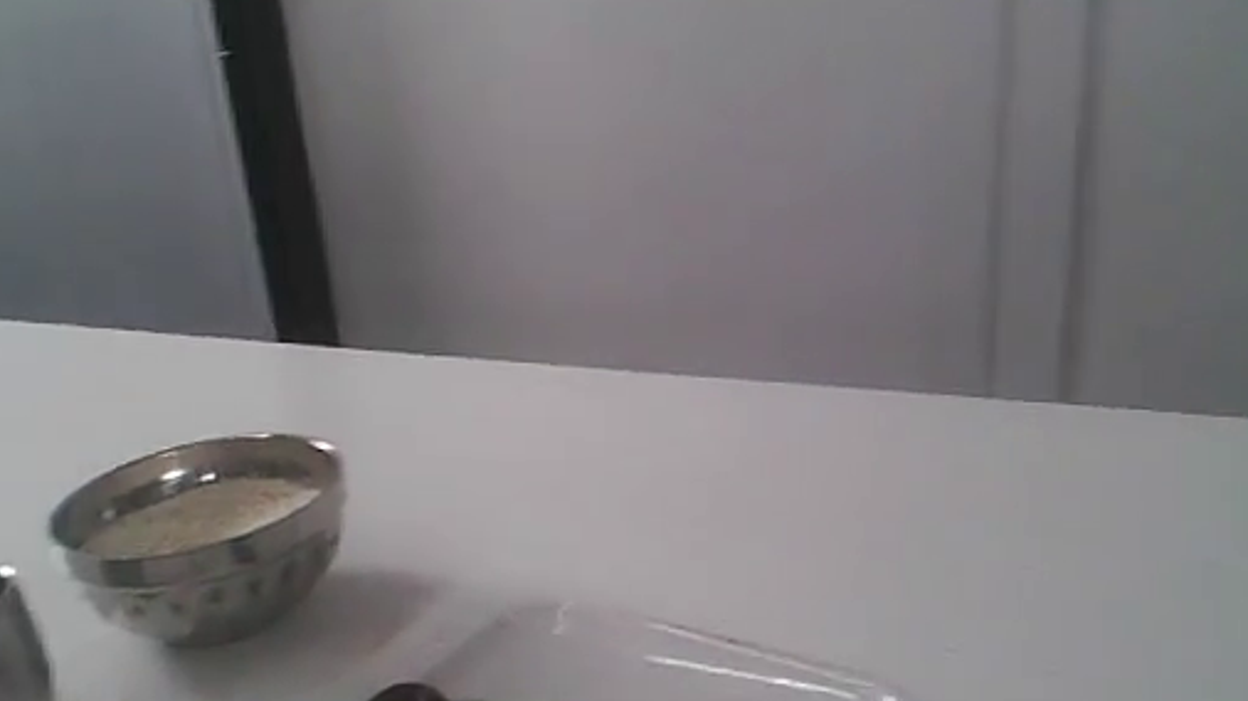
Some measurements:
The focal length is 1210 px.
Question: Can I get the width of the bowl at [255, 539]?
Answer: 12.7 cm.

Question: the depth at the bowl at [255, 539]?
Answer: 55.3 cm.

